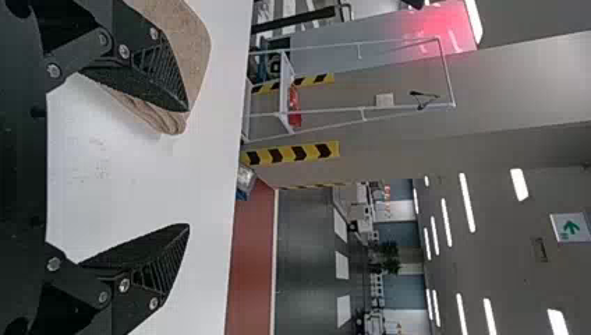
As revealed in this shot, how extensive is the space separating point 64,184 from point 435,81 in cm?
232.7

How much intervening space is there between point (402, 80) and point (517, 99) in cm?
75.6

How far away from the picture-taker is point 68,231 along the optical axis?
0.922ft

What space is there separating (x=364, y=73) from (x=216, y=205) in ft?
6.971

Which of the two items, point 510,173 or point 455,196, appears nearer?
point 510,173

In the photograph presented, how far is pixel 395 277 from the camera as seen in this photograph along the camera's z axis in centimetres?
1285.7

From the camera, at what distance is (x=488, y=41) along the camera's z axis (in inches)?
164.66

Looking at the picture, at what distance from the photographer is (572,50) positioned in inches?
77.78

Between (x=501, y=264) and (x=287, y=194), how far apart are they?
3441 mm

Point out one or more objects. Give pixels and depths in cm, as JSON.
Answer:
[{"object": "flat pale panel", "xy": [446, 28], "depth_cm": 237.9}]

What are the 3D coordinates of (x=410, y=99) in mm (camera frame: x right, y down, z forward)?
(801, -482, 2189)

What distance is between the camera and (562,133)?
6.413ft

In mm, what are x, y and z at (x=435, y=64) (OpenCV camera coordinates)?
(1000, -748, 2222)

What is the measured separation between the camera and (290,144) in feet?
7.674

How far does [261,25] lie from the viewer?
217.2cm

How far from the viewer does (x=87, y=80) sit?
1.030 ft

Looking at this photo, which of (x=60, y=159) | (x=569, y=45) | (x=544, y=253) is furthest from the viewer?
(x=544, y=253)

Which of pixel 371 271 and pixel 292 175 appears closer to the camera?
pixel 292 175
